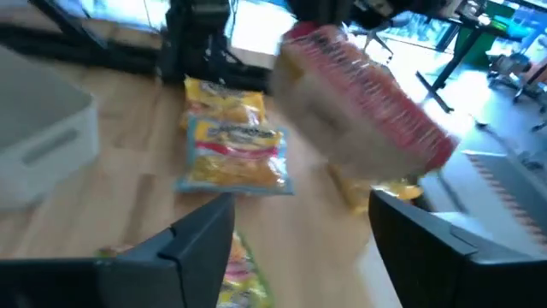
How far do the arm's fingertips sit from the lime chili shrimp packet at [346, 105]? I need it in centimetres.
7
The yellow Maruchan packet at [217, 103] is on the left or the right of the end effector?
left
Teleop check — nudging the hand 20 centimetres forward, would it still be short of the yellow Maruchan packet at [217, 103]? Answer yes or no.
Yes.
